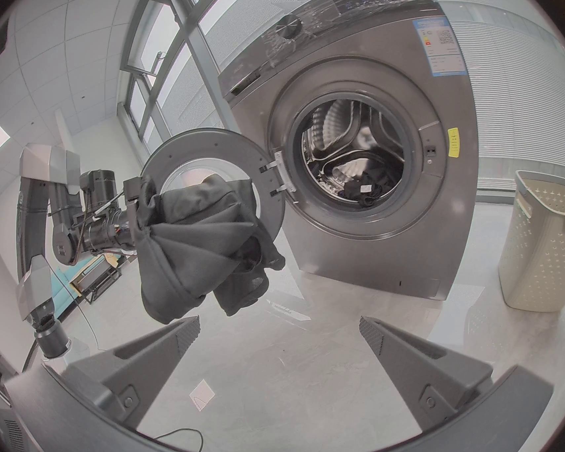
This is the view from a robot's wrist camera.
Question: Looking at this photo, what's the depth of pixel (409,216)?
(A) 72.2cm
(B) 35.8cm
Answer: B

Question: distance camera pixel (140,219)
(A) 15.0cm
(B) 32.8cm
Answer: A

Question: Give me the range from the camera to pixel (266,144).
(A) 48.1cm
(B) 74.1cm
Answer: A

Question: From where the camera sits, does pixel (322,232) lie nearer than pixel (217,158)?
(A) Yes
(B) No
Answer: B

